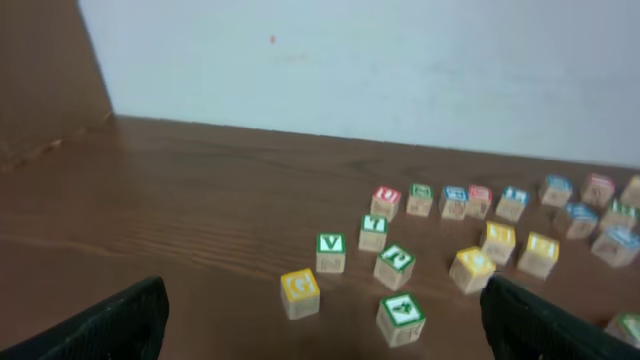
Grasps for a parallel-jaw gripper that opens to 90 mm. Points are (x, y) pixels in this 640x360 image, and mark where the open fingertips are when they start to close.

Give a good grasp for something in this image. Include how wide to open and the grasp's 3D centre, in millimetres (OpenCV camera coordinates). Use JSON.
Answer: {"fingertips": [[364, 282], [417, 261]], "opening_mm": 70, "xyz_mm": [75, 98, 349]}

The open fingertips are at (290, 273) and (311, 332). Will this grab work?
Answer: Yes

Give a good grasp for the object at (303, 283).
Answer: [[272, 308], [324, 293]]

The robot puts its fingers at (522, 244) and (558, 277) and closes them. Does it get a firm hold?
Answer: Yes

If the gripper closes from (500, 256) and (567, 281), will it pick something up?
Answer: No

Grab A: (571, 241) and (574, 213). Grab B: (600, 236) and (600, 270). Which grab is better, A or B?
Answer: A

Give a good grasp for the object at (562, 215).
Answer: [[547, 228], [598, 226]]

